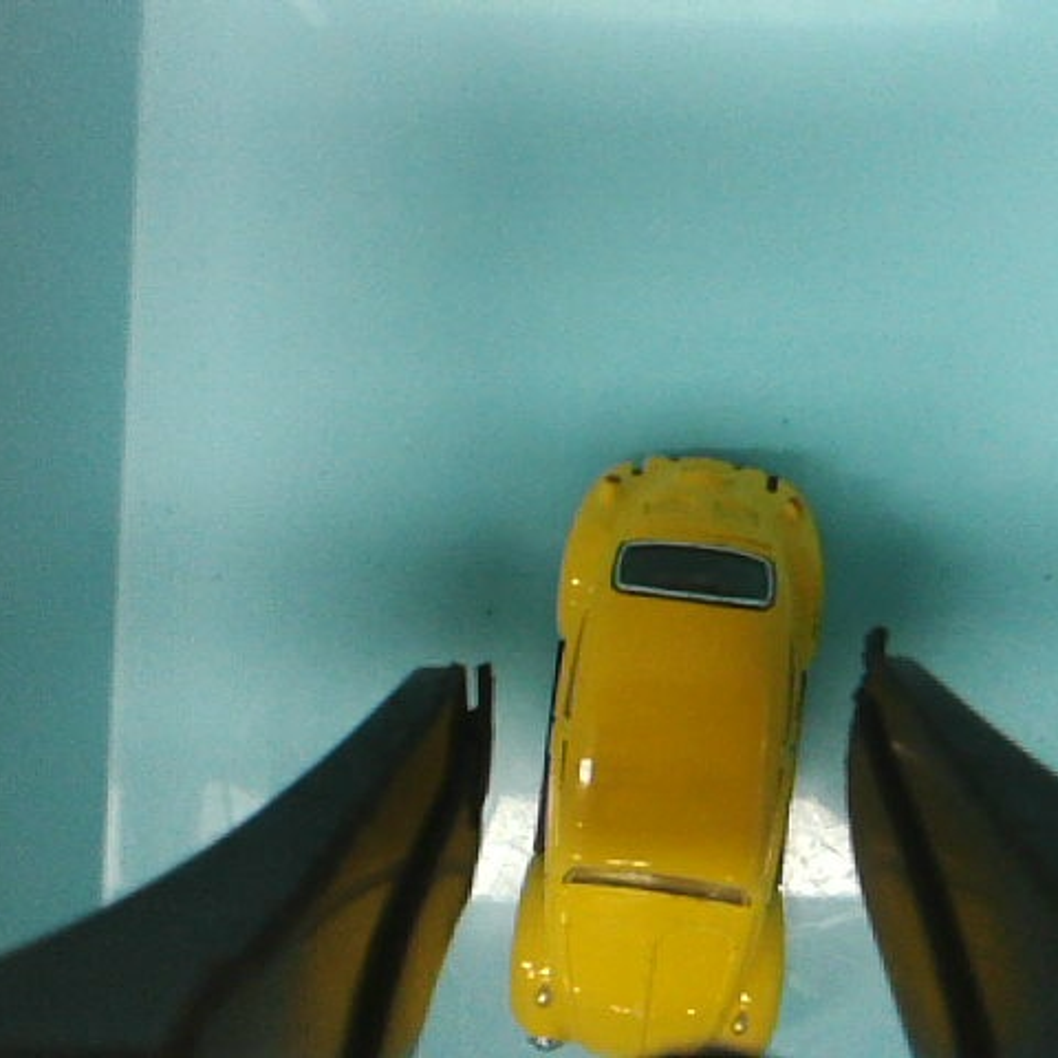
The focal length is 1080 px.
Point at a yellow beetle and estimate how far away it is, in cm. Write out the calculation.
Pixel: (649, 920)
Opposite edges: (547, 745), (793, 771)
Apparent size = sqrt((793 - 547)**2 + (771 - 745)**2) = 247 px
True size ~ 3.5 cm
Depth = focal length * true size / apparent size = 1080 * 3.5 / 247 = 15.3 cm
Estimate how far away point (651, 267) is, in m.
0.214
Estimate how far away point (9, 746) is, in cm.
17.2
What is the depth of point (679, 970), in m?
0.150
